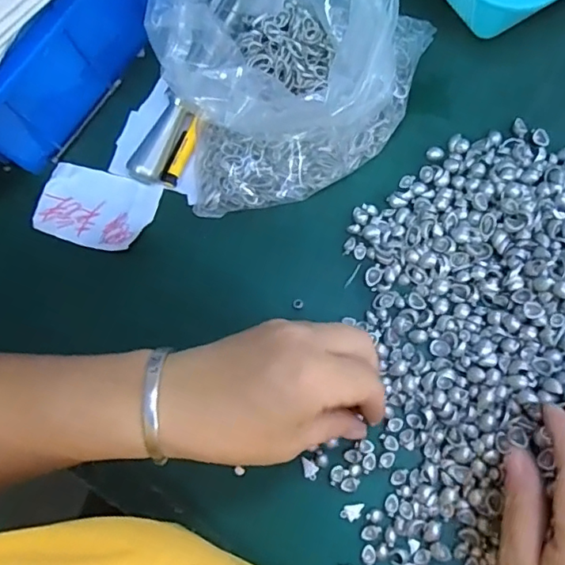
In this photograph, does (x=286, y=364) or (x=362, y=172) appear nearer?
(x=286, y=364)

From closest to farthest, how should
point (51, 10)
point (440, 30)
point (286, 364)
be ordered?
point (286, 364), point (51, 10), point (440, 30)

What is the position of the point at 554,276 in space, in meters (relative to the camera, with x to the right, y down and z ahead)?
(0.166, -0.004, 0.310)

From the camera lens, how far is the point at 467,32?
367 millimetres

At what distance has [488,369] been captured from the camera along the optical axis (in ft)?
1.024

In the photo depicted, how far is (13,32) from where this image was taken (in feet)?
0.935

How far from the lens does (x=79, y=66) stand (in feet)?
1.154

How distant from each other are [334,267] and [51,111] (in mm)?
211

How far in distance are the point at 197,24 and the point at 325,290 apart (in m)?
0.185

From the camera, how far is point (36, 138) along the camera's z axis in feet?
1.184

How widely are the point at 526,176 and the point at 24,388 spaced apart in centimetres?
31.3

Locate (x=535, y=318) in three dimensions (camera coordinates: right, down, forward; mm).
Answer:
(153, 22, 310)

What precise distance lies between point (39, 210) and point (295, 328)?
0.681 ft

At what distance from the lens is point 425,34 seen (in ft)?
1.204

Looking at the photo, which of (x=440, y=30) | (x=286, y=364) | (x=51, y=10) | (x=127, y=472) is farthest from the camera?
(x=440, y=30)

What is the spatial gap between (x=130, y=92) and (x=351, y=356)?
251mm

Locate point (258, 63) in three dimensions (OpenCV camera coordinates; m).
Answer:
(-0.015, -0.140, 0.337)

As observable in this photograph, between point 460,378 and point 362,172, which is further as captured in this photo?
point 362,172

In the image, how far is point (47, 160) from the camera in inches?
14.64

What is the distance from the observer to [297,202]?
1.156 ft

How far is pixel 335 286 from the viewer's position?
340 mm

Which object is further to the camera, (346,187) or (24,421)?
(346,187)

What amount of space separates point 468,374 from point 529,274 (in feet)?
0.239
